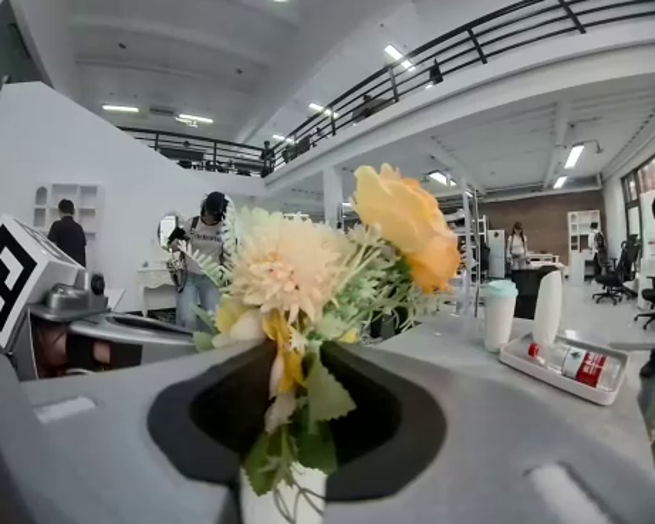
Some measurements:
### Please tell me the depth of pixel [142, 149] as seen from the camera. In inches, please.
It's roughly 86 inches from the lens.

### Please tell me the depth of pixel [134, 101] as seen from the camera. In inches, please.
It's roughly 155 inches from the lens.

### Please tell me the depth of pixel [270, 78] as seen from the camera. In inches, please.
It's roughly 175 inches from the lens.

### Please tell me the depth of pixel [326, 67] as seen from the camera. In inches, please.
It's roughly 148 inches from the lens.

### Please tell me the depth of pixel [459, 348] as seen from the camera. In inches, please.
It's roughly 24 inches from the lens.

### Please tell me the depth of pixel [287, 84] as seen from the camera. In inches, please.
It's roughly 167 inches from the lens.

